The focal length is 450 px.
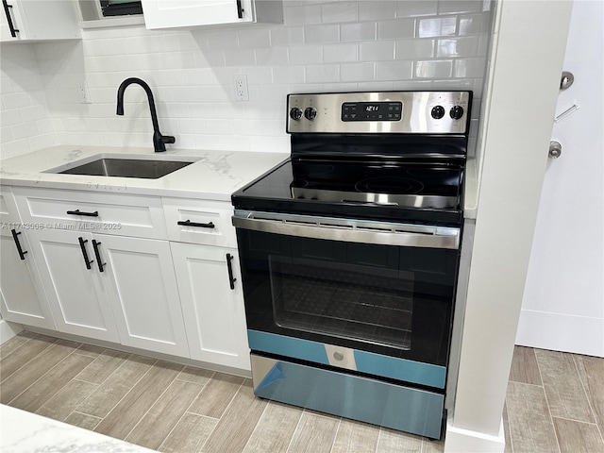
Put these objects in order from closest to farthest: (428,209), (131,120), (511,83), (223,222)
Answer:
(511,83)
(428,209)
(223,222)
(131,120)

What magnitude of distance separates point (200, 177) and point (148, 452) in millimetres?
1314

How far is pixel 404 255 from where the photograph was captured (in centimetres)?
137

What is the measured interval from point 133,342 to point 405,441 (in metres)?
1.26

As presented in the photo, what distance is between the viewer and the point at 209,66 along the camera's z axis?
82.3 inches

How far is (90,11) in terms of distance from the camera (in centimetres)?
221

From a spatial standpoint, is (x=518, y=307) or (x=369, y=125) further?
(x=369, y=125)

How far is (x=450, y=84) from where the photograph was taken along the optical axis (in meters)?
1.74

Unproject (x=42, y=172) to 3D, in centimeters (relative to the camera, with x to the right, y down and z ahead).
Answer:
(-116, -24, 200)

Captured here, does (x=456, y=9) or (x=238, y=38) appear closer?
(x=456, y=9)

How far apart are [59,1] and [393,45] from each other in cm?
160

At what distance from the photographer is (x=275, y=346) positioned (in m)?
1.71

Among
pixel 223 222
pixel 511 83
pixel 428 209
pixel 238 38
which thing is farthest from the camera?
pixel 238 38

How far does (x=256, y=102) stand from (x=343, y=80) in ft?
1.40

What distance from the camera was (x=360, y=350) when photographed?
1.56 meters

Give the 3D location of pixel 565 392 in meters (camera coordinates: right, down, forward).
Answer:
(1.09, 0.68, 1.84)

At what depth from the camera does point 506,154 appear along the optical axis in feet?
3.79

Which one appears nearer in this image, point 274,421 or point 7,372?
point 274,421

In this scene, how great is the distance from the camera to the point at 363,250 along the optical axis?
1414 mm

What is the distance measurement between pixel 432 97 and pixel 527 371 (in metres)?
1.26

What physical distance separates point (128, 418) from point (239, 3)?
166cm

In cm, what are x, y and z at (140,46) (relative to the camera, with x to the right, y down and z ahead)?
(-79, -87, 217)

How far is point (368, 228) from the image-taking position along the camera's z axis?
4.51 feet
